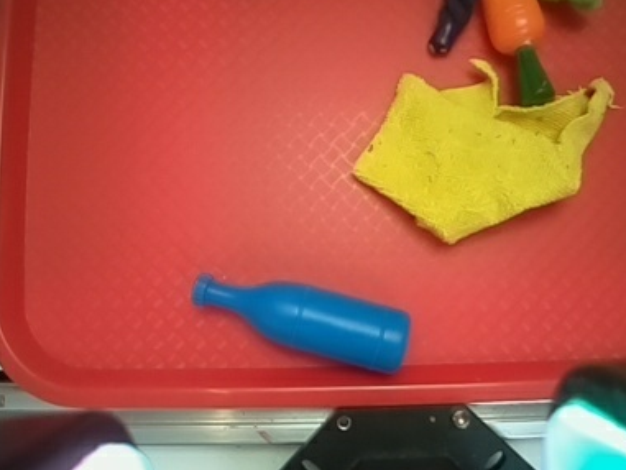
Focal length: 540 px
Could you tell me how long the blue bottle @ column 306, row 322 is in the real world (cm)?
11.4 cm

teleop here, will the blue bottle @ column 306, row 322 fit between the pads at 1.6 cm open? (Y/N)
N

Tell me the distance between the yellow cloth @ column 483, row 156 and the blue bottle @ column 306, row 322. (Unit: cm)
12.0 cm

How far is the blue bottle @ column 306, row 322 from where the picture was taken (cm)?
26.6 cm

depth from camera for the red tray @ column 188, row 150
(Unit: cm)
29.3 cm

